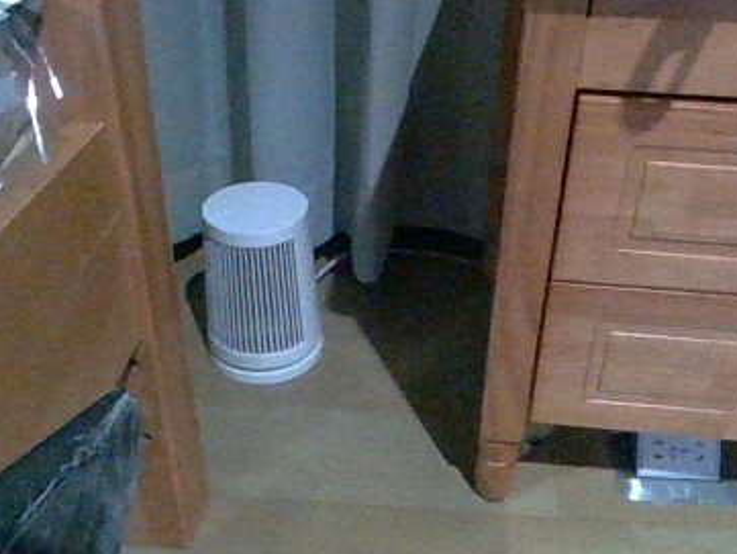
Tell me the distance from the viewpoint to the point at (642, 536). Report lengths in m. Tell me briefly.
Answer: About 0.719 m from the camera.
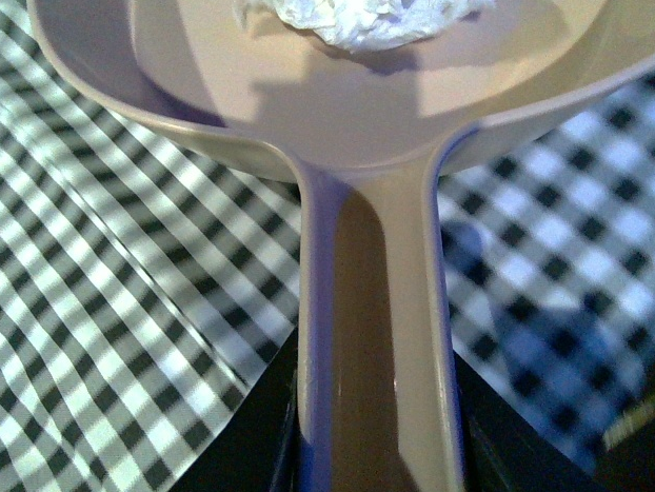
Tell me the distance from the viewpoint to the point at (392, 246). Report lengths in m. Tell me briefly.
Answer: About 0.094 m from the camera.
